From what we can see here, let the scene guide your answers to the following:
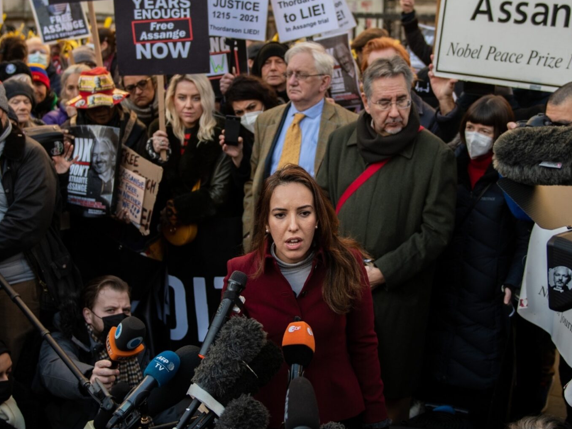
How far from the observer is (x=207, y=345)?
2.53m

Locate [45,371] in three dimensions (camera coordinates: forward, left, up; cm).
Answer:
(400, 121, -79)

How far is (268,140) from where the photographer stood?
497 cm

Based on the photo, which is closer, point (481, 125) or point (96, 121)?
point (481, 125)

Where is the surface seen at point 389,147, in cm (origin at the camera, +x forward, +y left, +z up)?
(411, -53, 34)

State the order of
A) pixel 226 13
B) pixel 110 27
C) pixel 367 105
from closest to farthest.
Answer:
pixel 367 105 < pixel 226 13 < pixel 110 27

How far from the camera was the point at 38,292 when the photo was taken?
15.3 ft

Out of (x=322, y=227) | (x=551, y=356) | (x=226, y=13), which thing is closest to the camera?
(x=322, y=227)

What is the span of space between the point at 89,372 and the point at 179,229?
1.53 m

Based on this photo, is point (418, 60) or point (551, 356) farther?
point (418, 60)

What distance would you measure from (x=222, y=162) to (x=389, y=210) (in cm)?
148

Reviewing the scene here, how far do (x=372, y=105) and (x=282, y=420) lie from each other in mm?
1786

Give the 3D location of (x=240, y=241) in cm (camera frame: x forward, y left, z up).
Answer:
(533, 30, -18)

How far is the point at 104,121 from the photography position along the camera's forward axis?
5499mm

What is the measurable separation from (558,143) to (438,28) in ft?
8.34

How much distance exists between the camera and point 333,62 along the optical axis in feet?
16.8

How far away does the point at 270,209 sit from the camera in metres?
3.29

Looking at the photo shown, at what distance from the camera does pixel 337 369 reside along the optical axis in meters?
3.27

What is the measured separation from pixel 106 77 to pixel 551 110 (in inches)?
115

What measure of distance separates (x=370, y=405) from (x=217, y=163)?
7.60ft

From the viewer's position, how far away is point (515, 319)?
444cm

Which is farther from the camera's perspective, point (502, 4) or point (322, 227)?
point (502, 4)

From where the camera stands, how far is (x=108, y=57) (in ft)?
30.8
